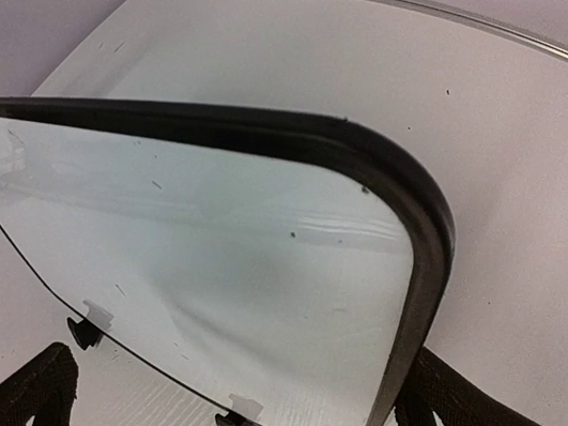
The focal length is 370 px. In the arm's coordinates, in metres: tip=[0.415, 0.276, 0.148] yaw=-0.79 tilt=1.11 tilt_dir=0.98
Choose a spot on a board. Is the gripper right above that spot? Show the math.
Board: pixel (200, 232)
Where the gripper would land: (263, 369)
Offset right in the picture ≈ 0.006 m, ignoring height (the point only appears left of the landing spot because of the viewpoint)
Offset up in the picture ≈ 0.023 m
Picture right, in the arm's axes = (cos(yaw), sin(yaw)) = (cos(-0.79), sin(-0.79)) = (0.704, -0.710)
Picture up, in the arm's axes = (-sin(yaw), cos(yaw)) = (0.710, 0.704)
Move = offset right × picture right + offset up × picture up = 0.006 × (0.704, -0.710) + 0.023 × (0.710, 0.704) = (0.021, 0.012) m
Target = tip + move = (0.415, 0.276) + (0.021, 0.012) = (0.436, 0.288) m
Length of the move = √(0.021² + 0.012²) = 0.024 m
Lined up (within 0.02 m)? 0.024 ≥ 0.02, so no
